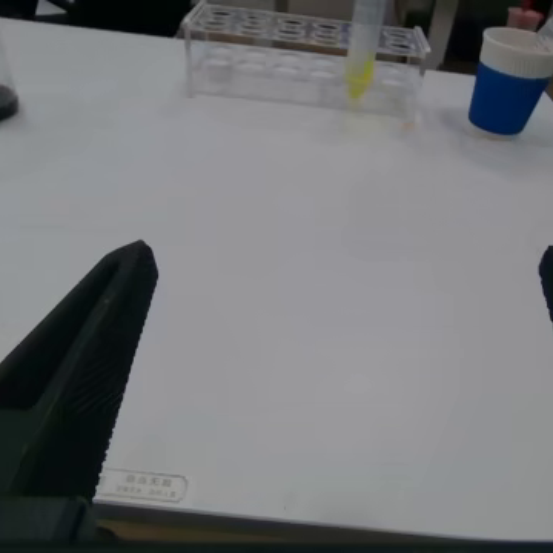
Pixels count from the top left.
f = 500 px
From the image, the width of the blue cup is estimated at 0.063 meters.
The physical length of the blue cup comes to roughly 0.102 meters.
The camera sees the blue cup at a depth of 0.450 meters.
